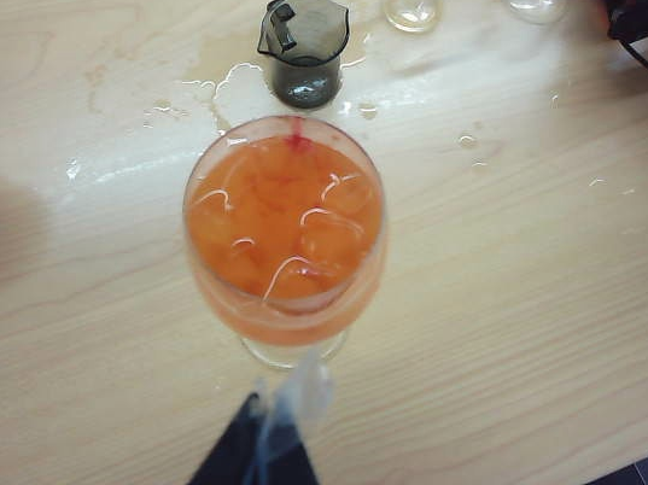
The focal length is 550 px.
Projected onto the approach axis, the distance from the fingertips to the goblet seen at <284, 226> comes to 9.8 cm.
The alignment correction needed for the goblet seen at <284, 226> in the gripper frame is 0.4 cm left and 2.3 cm down.
